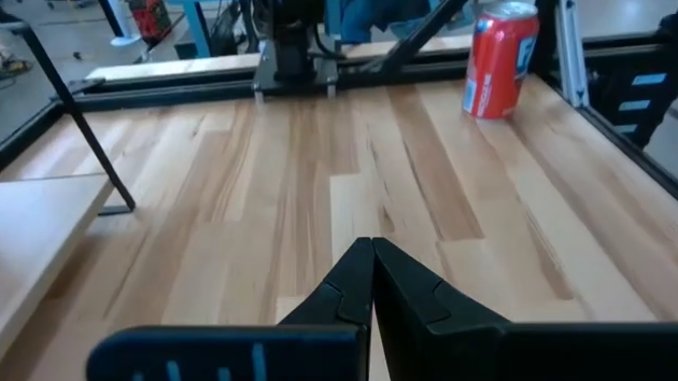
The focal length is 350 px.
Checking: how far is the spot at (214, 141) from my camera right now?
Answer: 17.6 in, roughly.
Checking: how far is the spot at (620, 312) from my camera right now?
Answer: 9.4 in, roughly.
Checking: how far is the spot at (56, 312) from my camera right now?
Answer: 10.8 in, roughly.
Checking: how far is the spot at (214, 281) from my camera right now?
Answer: 11.2 in, roughly.
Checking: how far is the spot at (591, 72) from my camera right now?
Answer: 20.7 in, roughly.
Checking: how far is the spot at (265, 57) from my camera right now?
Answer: 22.9 in, roughly.
